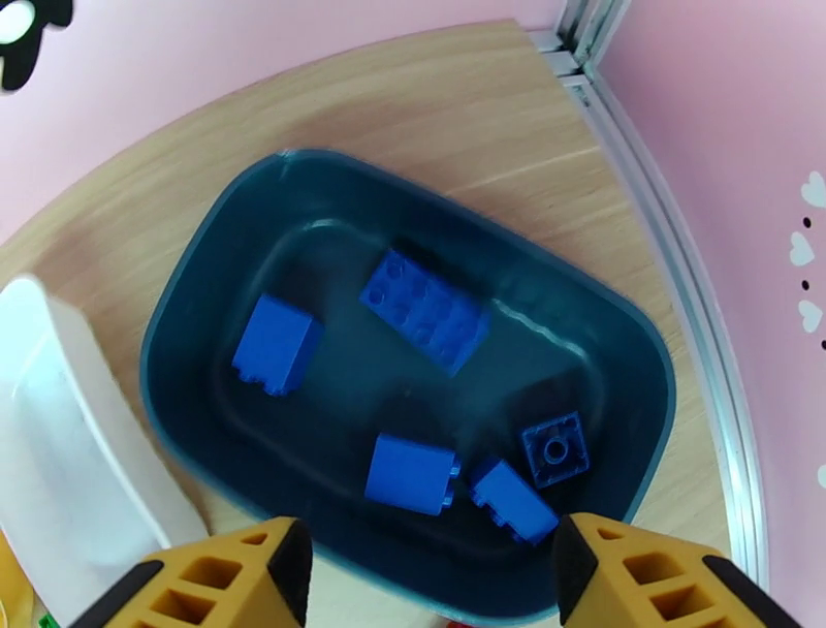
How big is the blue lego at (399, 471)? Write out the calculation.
True size ≈ 3.8 cm
Edges: (371, 465), (448, 484)
Apparent size = √((448 − 371)² + (484 − 465)²) = 79 px
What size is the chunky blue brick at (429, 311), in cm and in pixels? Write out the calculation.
True size ≈ 6.5 cm
Edges: (376, 271), (475, 347)
Apparent size = √((475 − 376)² + (347 − 271)²) = 125 px
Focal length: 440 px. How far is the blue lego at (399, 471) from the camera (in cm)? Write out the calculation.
Distance = focal length × true size ÷ apparent size = 440 × 3.8 ÷ 79 = 21.2 cm
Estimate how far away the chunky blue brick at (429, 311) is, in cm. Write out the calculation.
Distance = focal length × true size ÷ apparent size = 440 × 6.5 ÷ 125 = 22.9 cm
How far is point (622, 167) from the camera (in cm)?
29.6
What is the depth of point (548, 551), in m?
0.204
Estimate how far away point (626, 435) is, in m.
0.203
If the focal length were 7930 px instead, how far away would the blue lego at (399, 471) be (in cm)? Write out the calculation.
Distance = focal length × true size ÷ apparent size = 7930 × 3.8 ÷ 79 = 381.4 cm
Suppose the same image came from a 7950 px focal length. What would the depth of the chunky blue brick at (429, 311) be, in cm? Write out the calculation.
Distance = focal length × true size ÷ apparent size = 7950 × 6.5 ÷ 125 = 413.4 cm
